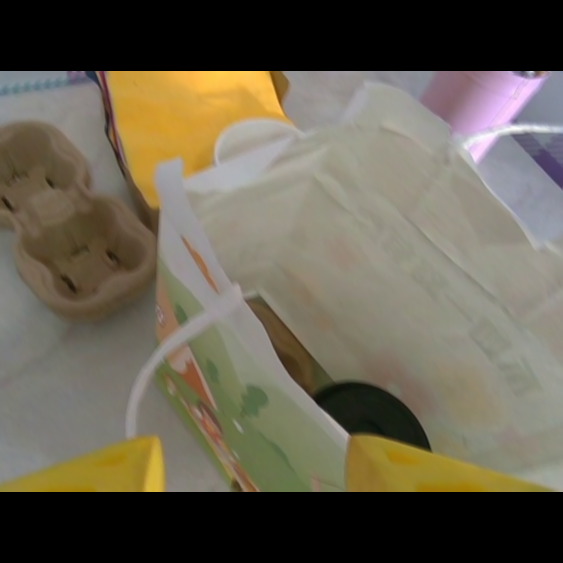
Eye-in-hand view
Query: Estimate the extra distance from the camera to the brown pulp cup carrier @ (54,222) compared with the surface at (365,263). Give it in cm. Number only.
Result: 7.9
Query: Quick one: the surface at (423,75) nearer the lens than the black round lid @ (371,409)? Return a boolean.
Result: false
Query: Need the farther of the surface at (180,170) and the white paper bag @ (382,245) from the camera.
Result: white paper bag @ (382,245)
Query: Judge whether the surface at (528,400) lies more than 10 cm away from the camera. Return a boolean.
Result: true
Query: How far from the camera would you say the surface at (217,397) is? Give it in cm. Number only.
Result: 24.5
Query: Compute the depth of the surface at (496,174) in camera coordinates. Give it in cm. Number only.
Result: 63.0
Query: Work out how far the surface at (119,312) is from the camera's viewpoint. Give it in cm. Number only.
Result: 40.0
